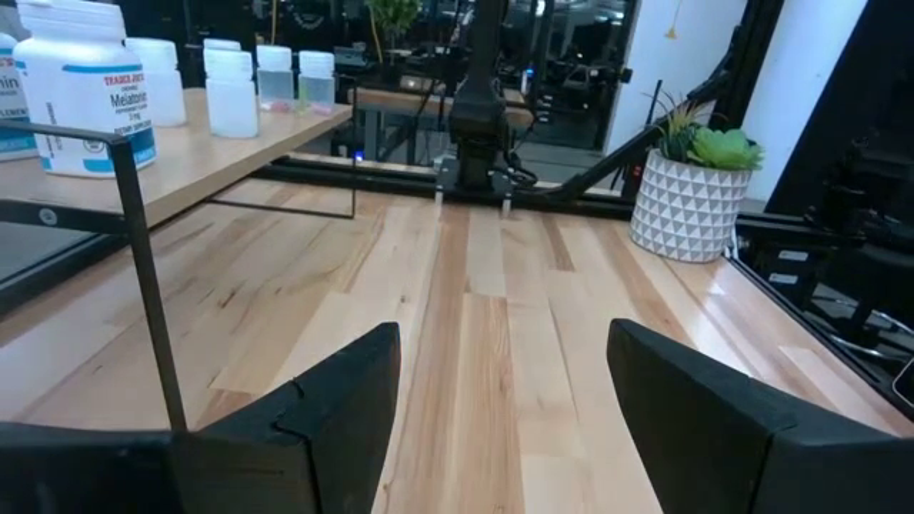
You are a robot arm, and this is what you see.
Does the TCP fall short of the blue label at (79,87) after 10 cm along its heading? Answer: yes
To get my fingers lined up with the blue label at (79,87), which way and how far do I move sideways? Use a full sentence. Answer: Seen from the wrist camera, the blue label at (79,87) is offset from the fingertips by 19.7 cm left.
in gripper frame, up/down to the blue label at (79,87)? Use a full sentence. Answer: The gripper's vertical error to the blue label at (79,87), expressed in its own frame, is 5.9 cm up.
